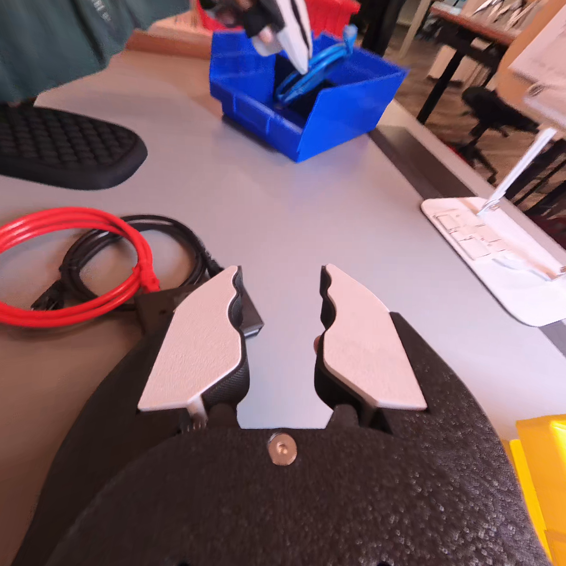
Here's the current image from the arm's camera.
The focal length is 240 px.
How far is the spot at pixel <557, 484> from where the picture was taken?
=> About 14.8 cm from the camera.
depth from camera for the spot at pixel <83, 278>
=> Close to 21.2 cm.
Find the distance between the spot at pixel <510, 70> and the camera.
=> 27.3 cm or so.
